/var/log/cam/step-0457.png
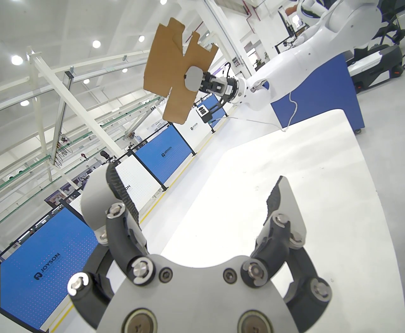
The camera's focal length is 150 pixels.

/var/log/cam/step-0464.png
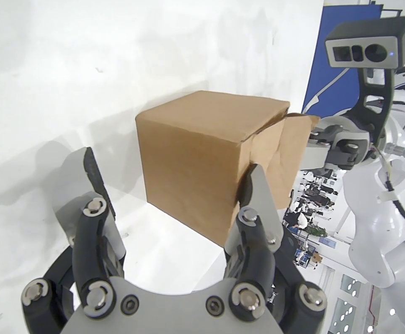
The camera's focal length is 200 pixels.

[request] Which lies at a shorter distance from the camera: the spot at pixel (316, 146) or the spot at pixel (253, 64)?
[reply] spot at pixel (316, 146)
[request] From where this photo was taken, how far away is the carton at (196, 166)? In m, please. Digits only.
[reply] 0.12
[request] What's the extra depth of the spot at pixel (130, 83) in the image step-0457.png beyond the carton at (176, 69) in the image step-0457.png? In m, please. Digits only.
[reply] 5.19
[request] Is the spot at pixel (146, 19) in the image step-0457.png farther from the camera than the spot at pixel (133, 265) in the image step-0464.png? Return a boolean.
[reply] true
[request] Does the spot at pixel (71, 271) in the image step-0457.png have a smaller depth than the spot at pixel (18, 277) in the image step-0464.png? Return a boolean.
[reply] false
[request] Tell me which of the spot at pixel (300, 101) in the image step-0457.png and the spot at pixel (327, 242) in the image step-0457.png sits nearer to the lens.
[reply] spot at pixel (327, 242) in the image step-0457.png
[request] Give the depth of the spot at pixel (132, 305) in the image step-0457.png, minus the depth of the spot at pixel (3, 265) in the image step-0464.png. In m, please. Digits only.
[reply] -0.04
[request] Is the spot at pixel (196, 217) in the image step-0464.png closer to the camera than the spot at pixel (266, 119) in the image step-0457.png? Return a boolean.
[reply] true
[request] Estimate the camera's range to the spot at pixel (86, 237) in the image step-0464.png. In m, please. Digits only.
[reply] 0.07
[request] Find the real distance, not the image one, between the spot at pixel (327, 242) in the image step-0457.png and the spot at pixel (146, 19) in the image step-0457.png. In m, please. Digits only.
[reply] 6.23
